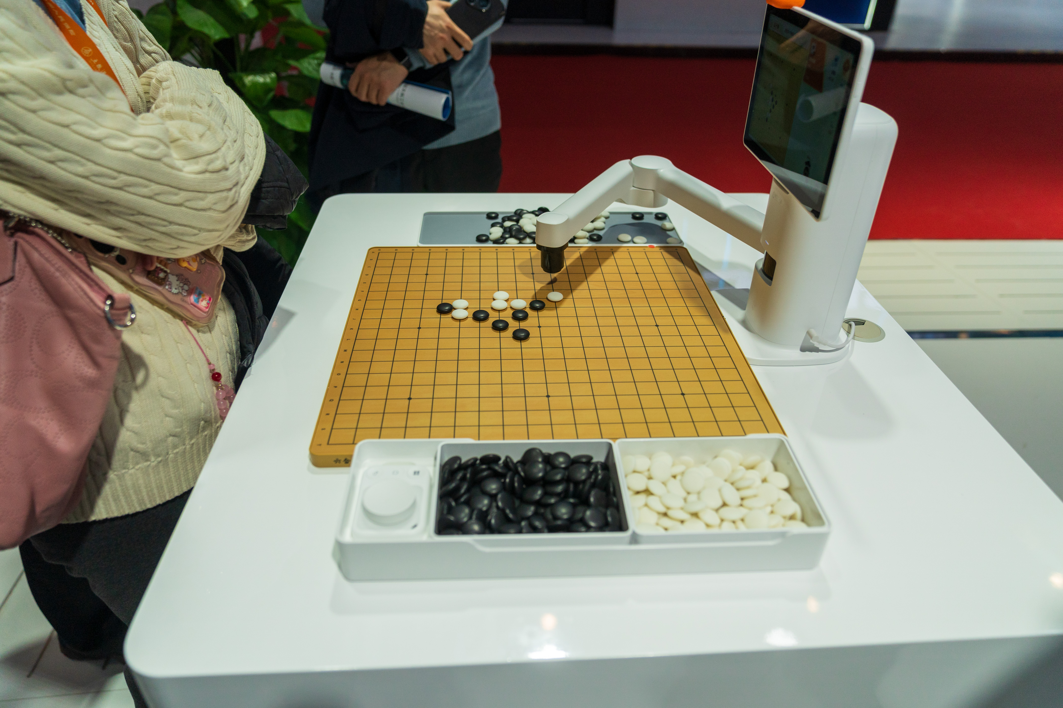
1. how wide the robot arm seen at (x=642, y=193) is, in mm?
The estimated width of the robot arm seen at (x=642, y=193) is 57mm.
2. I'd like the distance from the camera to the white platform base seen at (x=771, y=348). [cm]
Seen from the camera, the white platform base seen at (x=771, y=348) lies at a depth of 81.4cm.
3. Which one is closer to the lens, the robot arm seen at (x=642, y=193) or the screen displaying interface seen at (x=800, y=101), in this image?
In the depth comparison of the robot arm seen at (x=642, y=193) and the screen displaying interface seen at (x=800, y=101), the closer one is the screen displaying interface.
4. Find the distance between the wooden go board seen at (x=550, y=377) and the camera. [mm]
The camera sees the wooden go board seen at (x=550, y=377) at a depth of 762mm.
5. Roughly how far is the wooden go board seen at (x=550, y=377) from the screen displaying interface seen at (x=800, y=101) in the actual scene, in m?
Straight-line distance, the wooden go board seen at (x=550, y=377) to the screen displaying interface seen at (x=800, y=101): 0.343m.
